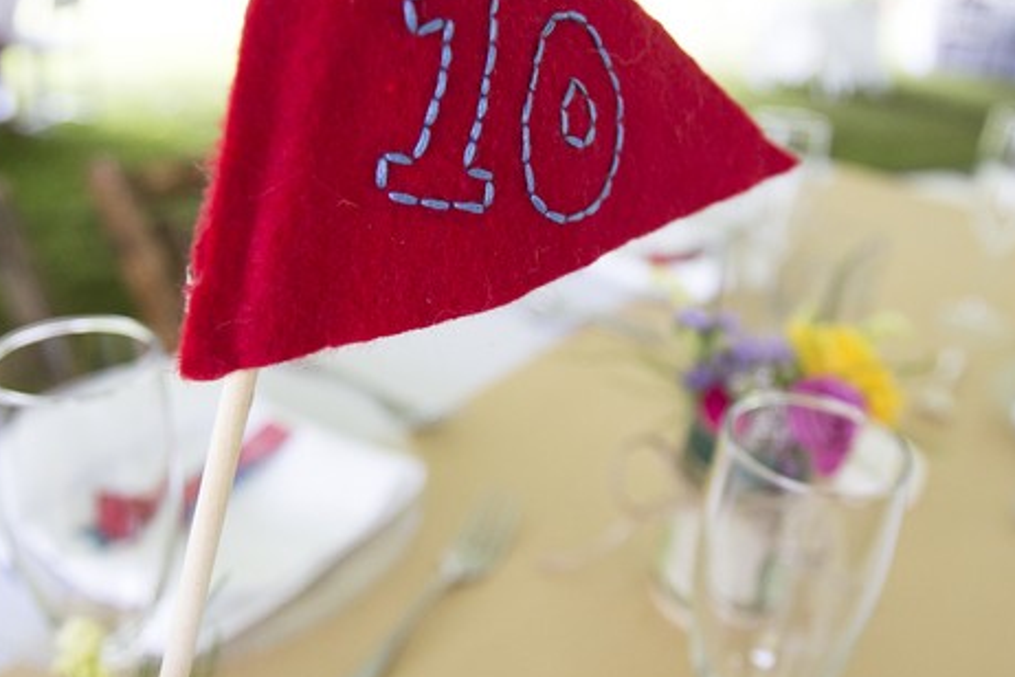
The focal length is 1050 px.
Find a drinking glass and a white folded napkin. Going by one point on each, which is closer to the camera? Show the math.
Drinking glass: at (88, 467), depth ≈ 39.4 cm
White folded napkin: at (258, 522), depth ≈ 49.6 cm
Comparison: 39.4 < 49.6
Answer: drinking glass
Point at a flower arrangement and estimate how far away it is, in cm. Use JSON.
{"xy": [789, 372], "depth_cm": 46.1}
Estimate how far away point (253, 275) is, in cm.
22.5
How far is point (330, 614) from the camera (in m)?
0.457
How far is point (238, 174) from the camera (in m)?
0.222
